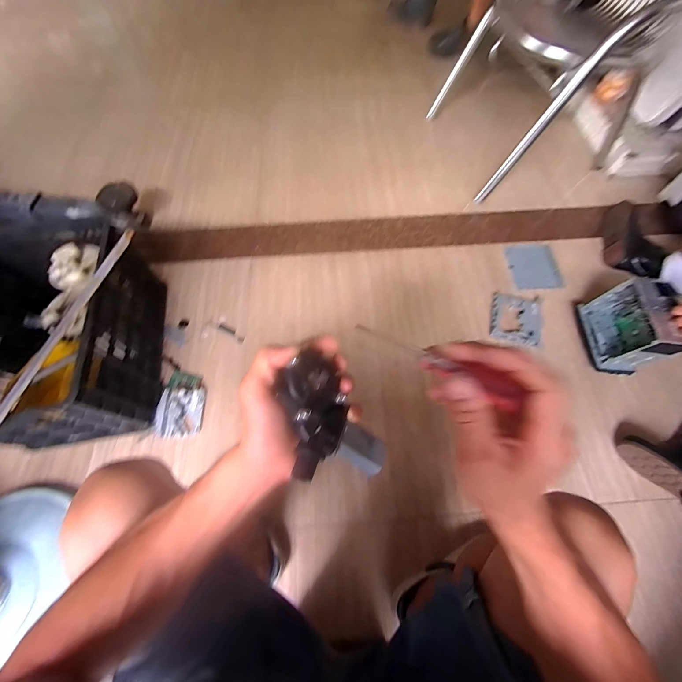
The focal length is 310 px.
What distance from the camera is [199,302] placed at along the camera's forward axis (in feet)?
3.227

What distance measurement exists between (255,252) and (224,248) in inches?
4.45

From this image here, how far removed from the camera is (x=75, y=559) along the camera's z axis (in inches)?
11.37

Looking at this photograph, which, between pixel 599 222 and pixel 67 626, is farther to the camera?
pixel 599 222

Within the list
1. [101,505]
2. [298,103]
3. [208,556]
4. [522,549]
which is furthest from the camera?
[298,103]

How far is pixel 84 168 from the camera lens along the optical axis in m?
1.274

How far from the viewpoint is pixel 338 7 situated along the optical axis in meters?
1.839

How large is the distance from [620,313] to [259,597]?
41.49 inches

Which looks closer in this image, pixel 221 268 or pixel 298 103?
pixel 221 268

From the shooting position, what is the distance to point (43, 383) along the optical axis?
0.807 m

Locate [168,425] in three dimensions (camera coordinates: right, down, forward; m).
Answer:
(-0.449, 0.220, 0.812)

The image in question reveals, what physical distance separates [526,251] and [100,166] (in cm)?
168.2

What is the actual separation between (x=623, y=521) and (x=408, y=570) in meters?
0.519

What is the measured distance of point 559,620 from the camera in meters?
0.249

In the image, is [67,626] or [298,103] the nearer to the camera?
[67,626]

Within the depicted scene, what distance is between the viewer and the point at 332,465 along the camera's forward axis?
0.767 m

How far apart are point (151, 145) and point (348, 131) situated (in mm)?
870

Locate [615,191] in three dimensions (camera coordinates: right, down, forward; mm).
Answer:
(955, -518, 1081)

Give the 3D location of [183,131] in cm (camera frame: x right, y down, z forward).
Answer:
(-71.3, -95.3, 141.2)

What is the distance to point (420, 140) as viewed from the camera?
1.268m

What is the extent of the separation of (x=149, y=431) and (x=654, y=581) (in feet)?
4.045

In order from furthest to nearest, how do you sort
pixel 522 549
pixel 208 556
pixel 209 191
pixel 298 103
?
1. pixel 298 103
2. pixel 209 191
3. pixel 208 556
4. pixel 522 549

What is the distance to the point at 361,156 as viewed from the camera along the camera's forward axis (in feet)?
4.061
